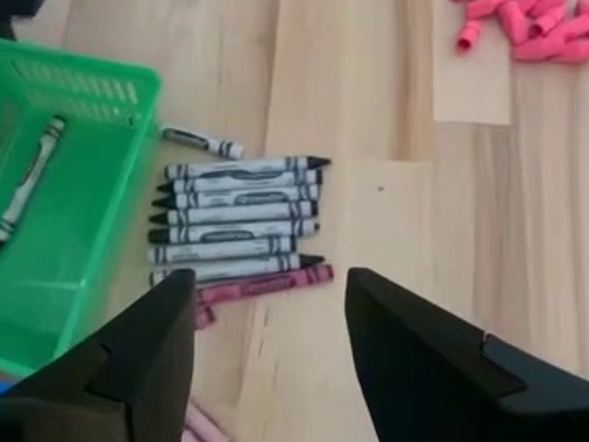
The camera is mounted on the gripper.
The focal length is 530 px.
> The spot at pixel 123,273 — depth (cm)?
28 cm
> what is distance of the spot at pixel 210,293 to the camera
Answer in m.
0.27 m
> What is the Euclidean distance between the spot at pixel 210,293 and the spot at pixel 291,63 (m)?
0.14 m
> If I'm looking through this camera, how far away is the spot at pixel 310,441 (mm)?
261 mm
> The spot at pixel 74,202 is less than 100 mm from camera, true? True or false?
false
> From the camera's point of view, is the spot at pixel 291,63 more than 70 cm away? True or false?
false
